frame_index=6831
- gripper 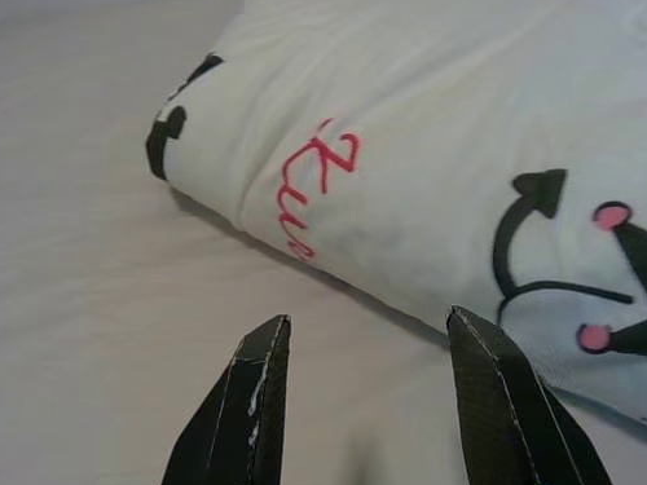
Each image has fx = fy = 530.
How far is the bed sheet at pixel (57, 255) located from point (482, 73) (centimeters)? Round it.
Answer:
31 cm
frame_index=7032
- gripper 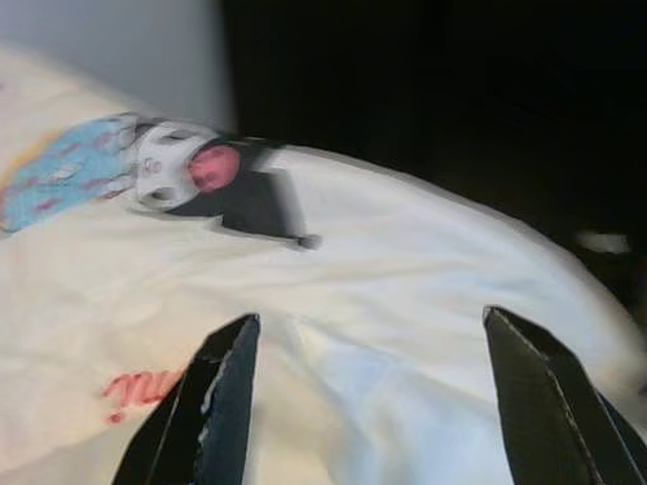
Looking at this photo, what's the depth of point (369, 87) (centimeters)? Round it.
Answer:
94 cm
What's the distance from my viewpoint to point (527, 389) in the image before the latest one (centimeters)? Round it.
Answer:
8 cm
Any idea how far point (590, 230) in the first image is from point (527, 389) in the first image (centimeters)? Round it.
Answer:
10 cm
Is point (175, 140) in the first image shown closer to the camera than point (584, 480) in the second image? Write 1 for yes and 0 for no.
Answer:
0
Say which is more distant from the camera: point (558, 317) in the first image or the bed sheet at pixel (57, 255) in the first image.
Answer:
the bed sheet at pixel (57, 255) in the first image
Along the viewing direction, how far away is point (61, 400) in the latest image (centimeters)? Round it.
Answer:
29 cm
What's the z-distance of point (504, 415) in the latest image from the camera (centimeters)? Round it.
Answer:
10 cm
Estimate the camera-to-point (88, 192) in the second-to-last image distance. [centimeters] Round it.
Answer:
43 cm
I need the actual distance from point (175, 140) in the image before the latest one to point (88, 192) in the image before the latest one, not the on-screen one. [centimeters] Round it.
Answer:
18 cm
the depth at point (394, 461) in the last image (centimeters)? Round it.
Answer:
24 cm
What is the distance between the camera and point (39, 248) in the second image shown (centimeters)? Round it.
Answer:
38 cm
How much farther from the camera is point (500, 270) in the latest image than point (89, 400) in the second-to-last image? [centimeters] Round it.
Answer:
8 cm
